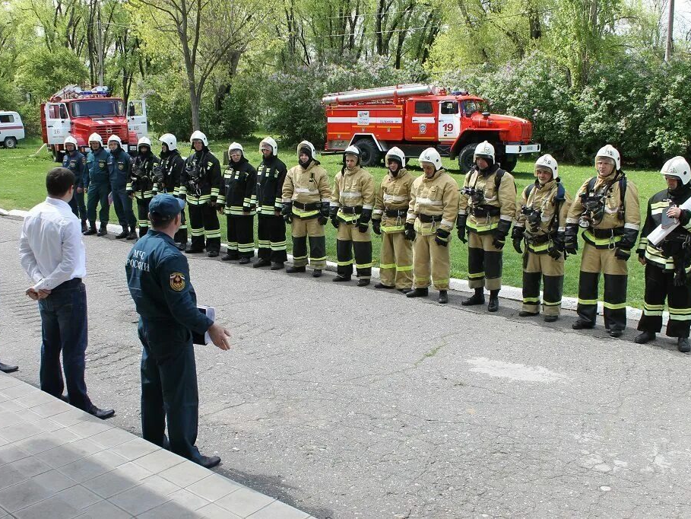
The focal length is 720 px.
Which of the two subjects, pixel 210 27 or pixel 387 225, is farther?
pixel 210 27

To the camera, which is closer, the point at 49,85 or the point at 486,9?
the point at 486,9

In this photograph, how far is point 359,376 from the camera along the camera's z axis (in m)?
6.53

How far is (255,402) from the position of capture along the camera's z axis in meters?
5.97

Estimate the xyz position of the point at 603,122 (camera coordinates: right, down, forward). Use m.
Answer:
(9.31, -4.95, 26.07)

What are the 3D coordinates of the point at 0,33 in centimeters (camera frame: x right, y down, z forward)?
(-2676, -1748, 5520)

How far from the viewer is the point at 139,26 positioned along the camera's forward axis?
33638mm

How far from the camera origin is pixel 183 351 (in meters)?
4.55

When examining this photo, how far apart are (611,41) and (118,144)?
2362 centimetres

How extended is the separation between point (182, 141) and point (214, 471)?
37320 mm

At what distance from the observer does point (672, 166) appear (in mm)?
7273

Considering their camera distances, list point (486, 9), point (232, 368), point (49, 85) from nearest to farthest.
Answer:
1. point (232, 368)
2. point (486, 9)
3. point (49, 85)

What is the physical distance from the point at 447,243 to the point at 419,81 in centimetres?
2884

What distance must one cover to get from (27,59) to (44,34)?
904cm

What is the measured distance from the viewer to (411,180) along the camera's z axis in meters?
9.91

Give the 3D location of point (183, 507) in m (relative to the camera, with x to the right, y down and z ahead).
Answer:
(-0.90, 1.38, 3.98)

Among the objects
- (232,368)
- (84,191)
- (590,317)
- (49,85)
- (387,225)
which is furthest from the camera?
(49,85)

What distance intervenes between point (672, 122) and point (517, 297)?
18.6m

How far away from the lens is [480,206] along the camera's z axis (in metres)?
8.94

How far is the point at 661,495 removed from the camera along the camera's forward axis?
14.8ft

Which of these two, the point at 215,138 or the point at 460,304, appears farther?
the point at 215,138

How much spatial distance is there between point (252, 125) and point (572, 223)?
35.0m

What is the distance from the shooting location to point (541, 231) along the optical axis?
27.5ft
